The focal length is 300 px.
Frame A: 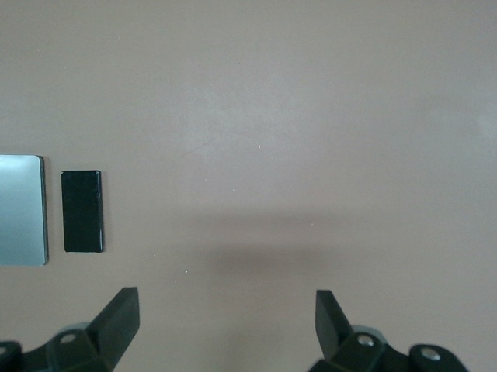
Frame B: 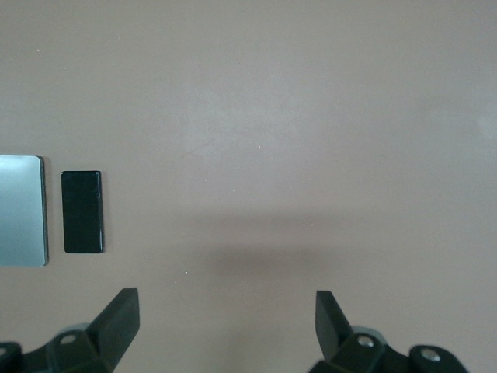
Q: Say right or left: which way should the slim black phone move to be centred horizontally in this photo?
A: right
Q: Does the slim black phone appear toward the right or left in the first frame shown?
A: left
